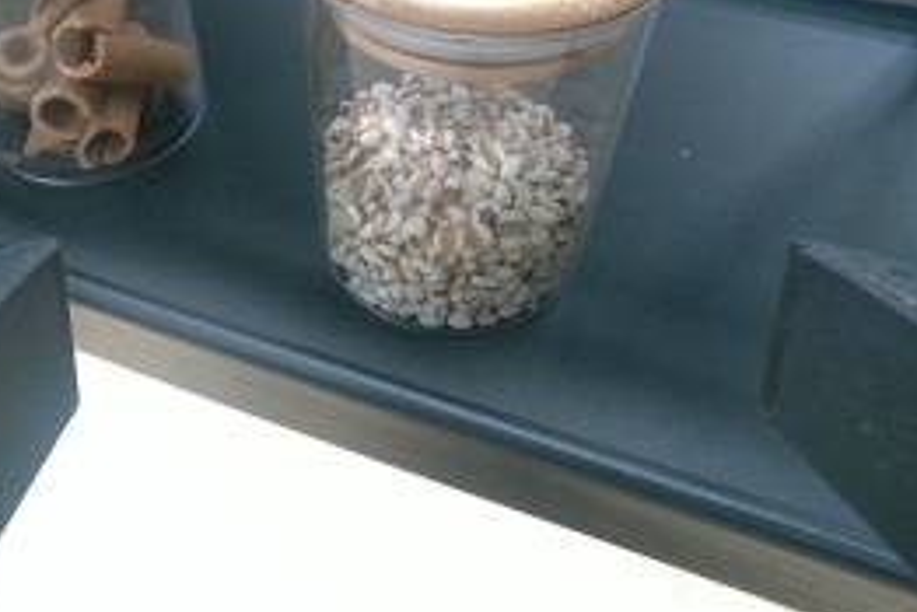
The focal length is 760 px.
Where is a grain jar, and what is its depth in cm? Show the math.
Position in the image: (491, 89)
Edge pixels: (318, 95), (642, 57)
Apparent span = sqrt((642 - 318)^2 + (95 - 57)^2) = 326 px
Real span ≈ 5.7 cm
Depth = focal length * real span / apparent span = 760 * 5.7 / 326 = 13.3 cm
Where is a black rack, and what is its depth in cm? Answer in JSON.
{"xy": [799, 127], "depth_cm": 20.8}
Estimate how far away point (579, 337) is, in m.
0.17
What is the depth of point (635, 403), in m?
0.15
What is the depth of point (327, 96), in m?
0.14
